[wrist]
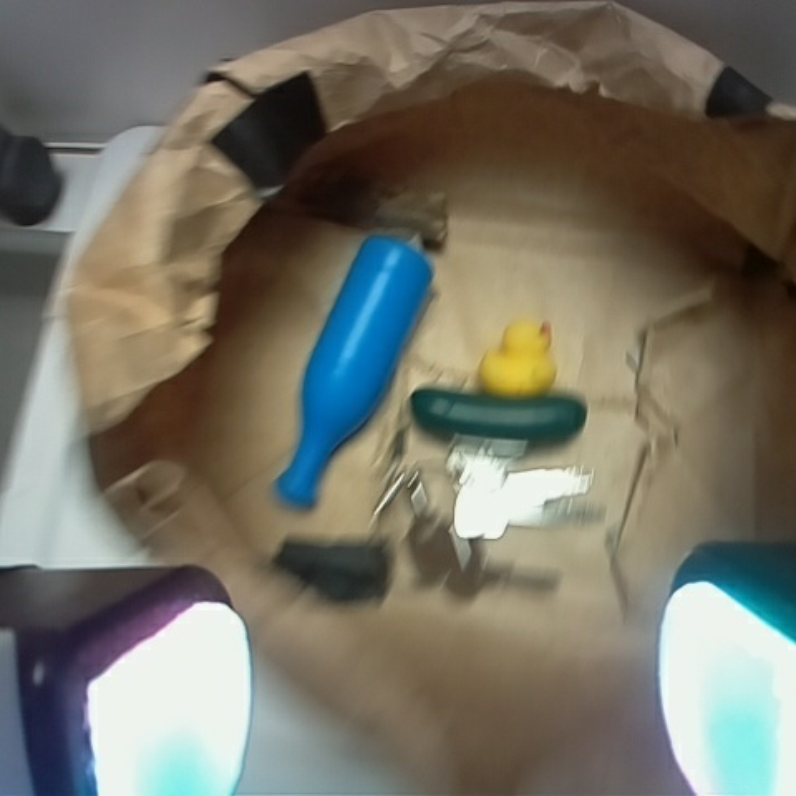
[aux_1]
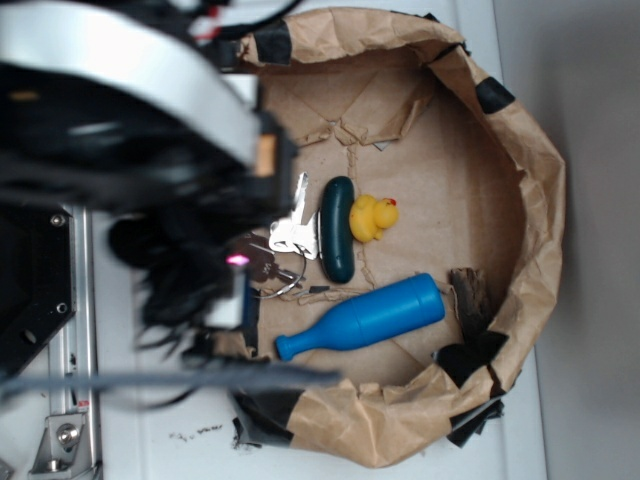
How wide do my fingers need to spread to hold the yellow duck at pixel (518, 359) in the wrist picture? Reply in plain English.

The yellow duck at pixel (518, 359) in the wrist picture: about 2.9 cm.

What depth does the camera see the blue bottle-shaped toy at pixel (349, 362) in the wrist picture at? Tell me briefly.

21.3 cm or so.

